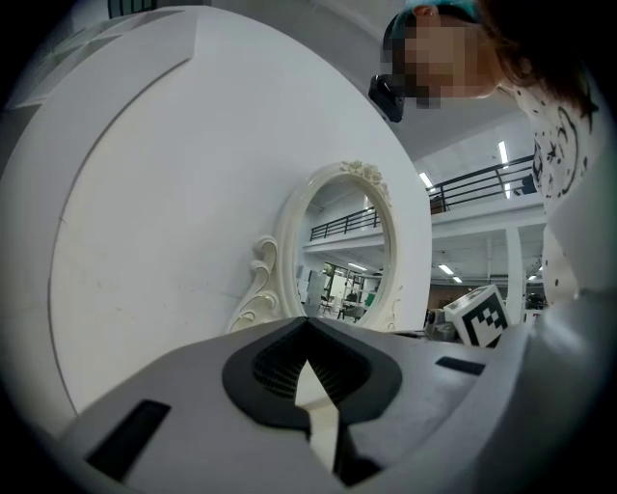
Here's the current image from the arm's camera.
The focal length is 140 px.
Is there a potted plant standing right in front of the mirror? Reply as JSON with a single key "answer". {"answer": "no"}
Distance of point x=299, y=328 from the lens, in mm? 92
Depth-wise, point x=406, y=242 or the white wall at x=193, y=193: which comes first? white wall at x=193, y=193
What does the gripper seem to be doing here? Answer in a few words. Working at a white vanity table
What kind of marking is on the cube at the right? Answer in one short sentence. It has a black and white blocky square marker on its face.
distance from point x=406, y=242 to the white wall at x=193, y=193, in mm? 907
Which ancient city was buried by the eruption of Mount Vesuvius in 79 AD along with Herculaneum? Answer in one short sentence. Pompeii was buried along with Herculaneum.
